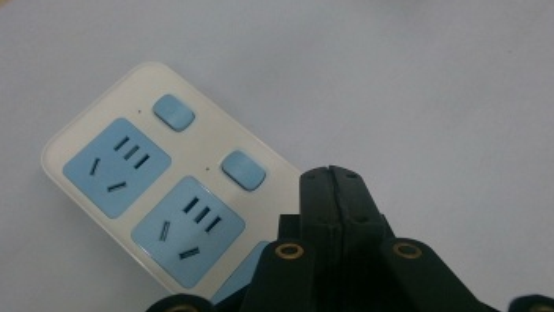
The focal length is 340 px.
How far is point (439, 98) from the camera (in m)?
0.195
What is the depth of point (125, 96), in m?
0.155
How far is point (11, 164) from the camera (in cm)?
17.4
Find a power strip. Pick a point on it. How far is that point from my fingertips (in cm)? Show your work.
Where the fingertips would meet: pixel (325, 196), depth ~ 11.4 cm
Power strip: pixel (178, 182), depth ~ 14.4 cm
Forward = object depth - fingertip depth = 14.4 - 11.4 = 3.0 cm
Right of the fingertips ~ -5.9 cm
Down from the fingertips ~ -0.4 cm
Distance = sqrt(forward**2 + right**2 + down**2) = sqrt(3.0**2 + (-5.9)**2 + (-0.4)**2) = 6.6 cm
